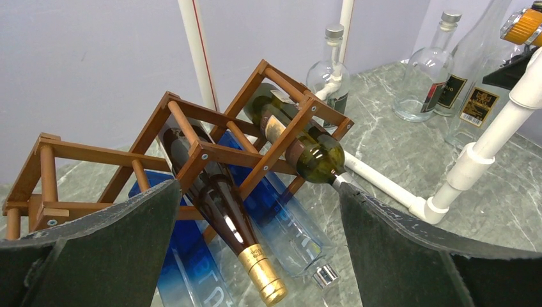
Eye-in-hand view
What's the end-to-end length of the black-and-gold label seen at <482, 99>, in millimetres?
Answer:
Approximately 69 mm.
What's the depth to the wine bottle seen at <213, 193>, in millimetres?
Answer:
Approximately 357 mm.
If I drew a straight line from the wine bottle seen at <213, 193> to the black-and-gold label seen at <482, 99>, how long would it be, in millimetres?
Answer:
Approximately 527 mm.
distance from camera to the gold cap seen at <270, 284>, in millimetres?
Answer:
Approximately 291 mm.
